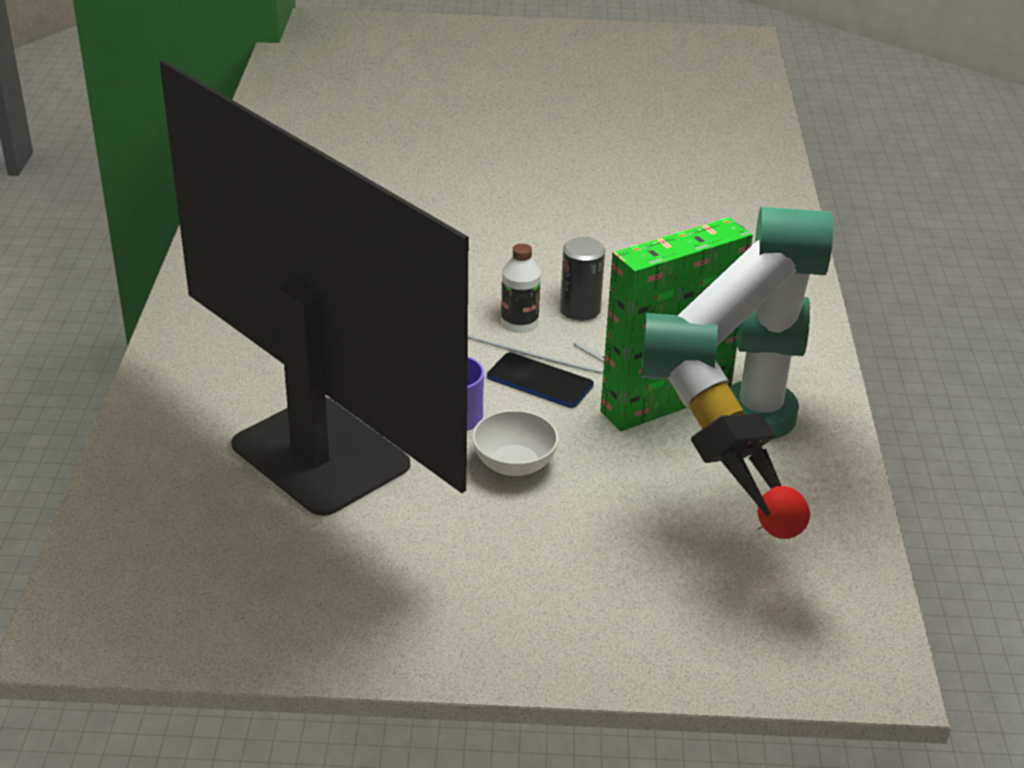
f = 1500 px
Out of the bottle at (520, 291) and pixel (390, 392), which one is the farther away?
It would be the bottle at (520, 291).
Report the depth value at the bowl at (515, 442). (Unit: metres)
Close to 2.12 metres.
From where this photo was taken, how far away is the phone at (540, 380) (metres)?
Depth: 2.23 metres.
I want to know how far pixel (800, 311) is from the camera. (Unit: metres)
The depth is 2.05 metres.
